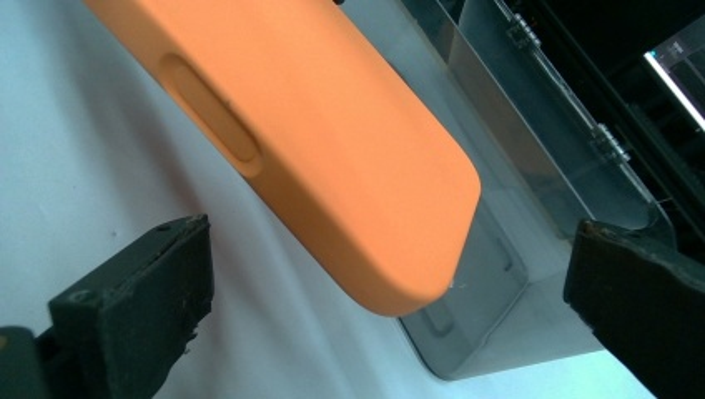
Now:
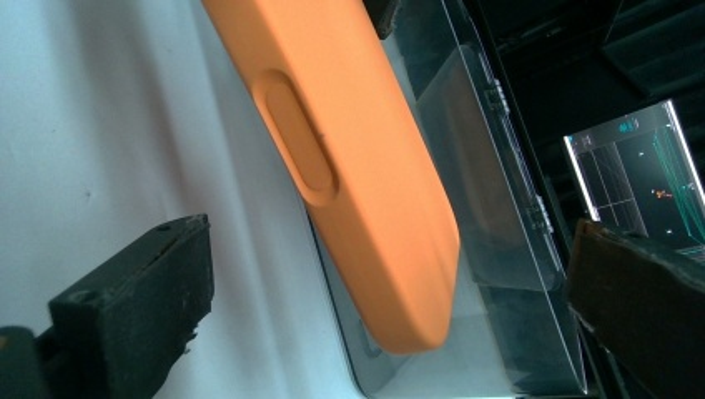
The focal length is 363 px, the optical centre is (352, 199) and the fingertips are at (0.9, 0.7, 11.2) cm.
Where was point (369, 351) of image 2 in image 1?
[436, 331]
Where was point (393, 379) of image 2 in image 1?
[473, 353]
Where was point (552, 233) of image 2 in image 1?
[630, 162]
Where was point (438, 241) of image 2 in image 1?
[437, 187]
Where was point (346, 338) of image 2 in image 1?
[407, 327]
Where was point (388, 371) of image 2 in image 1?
[465, 347]
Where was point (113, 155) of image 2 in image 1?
[131, 196]
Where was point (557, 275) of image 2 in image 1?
[649, 207]
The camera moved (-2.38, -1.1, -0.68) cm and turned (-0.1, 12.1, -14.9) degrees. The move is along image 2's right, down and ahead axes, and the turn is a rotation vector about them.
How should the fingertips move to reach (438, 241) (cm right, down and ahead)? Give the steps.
Match in image 1: (437, 187)
Lens distortion: small
Without the rotation = (437, 187) rotated by (0.1, -12.1, 14.9) degrees = (360, 199)
Disparity in x = 360 - 438 = -78 px
Pixels from centre = 360 - 352 = 8 px
Depth = (focal length * move right - pixels from centre * move ahead) / disparity = (363 * (-2.38) - 8 * (-0.68)) / (-78) = (-863.94 - (-5.44)) / (-78) = -858.5 / (-78) = 11.0 cm
Right of the camera = (x - centre x) * depth / focal length = (438 - 352) * 11.0 / 363 = 2.6 cm
Down from the camera = (y - centre y) * depth / focal length = (241 - 199) * 11.0 / 363 = 1.3 cm
Offset = (right, down, depth) - fingertips = (2.6, 1.3, 11.0) - (0.9, 0.7, 11.2) = (1.7, 0.6, -0.2) cm
Between the fingers? yes
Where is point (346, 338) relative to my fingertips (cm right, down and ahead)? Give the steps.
Match in image 1: (407, 327)
Lens distortion: small
Without the rotation = (407, 327) rotated by (0.1, -12.1, 14.9) degrees = (296, 326)
Disparity in x = 296 - 346 = -50 px
Pixels from centre = 296 - 352 = -56 px
Depth = (focal length * move right - pixels from centre * move ahead) / disparity = (363 * (-2.38) - (-56) * (-0.68)) / (-50) = (-863.94 - 38.08) / (-50) = -902.02 / (-50) = 18.0 cm
Right of the camera = (x - centre x) * depth / focal length = (346 - 352) * 18.0 / 363 = -0.3 cm
Down from the camera = (y - centre y) * depth / focal length = (338 - 199) * 18.0 / 363 = 6.9 cm
Offset = (right, down, depth) - fingertips = (-0.3, 6.9, 18.0) - (0.9, 0.7, 11.2) = (-1.2, 6.2, 6.8) cm
Between the fingers? no
